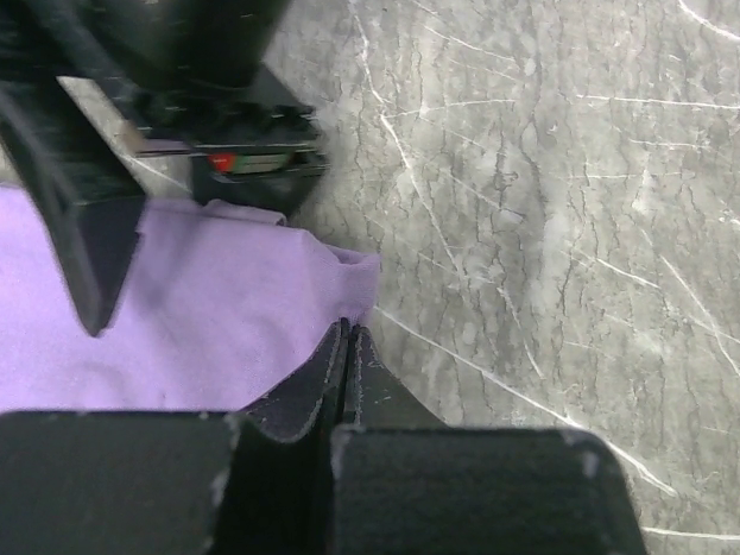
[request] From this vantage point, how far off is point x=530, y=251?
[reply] About 0.226 meters.
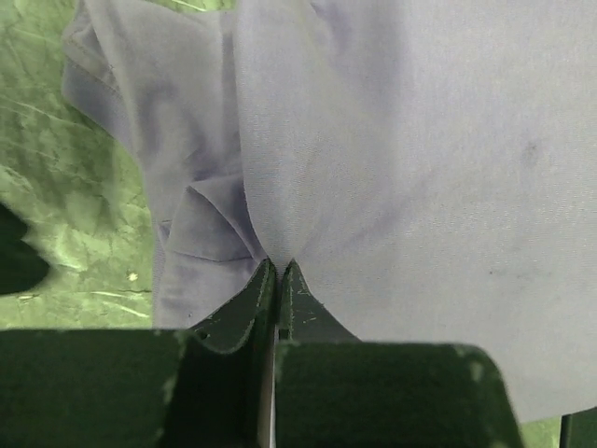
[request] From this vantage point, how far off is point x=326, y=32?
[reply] About 0.167 meters.
